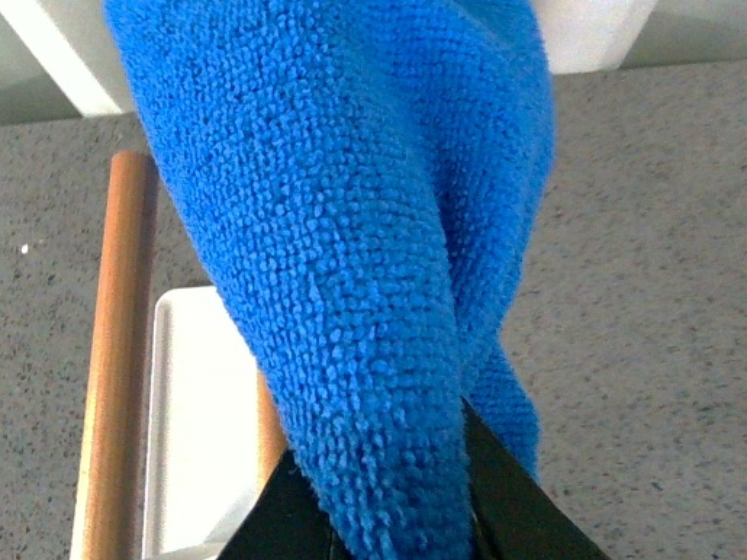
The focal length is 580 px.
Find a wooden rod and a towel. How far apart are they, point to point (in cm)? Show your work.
Wooden rod: pixel (106, 499), depth ~ 13.2 cm
Towel: pixel (334, 63), depth ~ 8.1 cm
Difference across the image ~ 9.7 cm
Depth difference = 13.2 - 8.1 = 5.1 cm
Total distance = sqrt(difference across the image**2 + depth difference**2) = sqrt(9.7**2 + 5.1**2) = 11.0 cm
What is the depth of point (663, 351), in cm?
28.0
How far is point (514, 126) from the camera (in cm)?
10.3
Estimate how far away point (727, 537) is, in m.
0.245
